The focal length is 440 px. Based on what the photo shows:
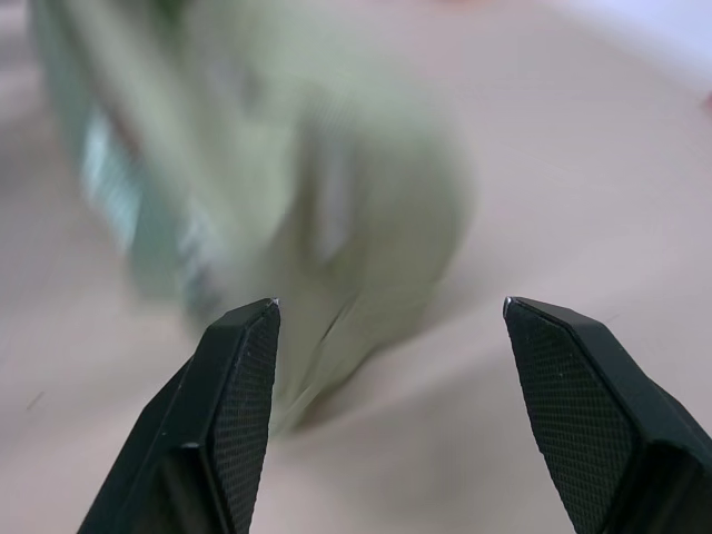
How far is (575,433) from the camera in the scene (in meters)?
0.073

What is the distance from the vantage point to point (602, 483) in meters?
0.066

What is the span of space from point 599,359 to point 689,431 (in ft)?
0.047

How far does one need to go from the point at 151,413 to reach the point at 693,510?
0.075 m

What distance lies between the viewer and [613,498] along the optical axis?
0.064m

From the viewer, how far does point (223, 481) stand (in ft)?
0.207

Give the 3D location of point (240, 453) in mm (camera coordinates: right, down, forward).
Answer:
(-18, 30, 71)

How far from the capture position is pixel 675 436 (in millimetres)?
58

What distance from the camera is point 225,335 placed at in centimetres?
7.6

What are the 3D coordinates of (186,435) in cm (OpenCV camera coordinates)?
(-2.2, 2.3, 5.9)

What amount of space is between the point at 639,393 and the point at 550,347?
0.062 ft

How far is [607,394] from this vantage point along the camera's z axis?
6.5 cm

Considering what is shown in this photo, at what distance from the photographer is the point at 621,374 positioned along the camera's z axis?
68mm

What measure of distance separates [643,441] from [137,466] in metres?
0.068

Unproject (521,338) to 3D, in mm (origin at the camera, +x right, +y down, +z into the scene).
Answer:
(38, 16, 98)

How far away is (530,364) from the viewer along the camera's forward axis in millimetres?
93
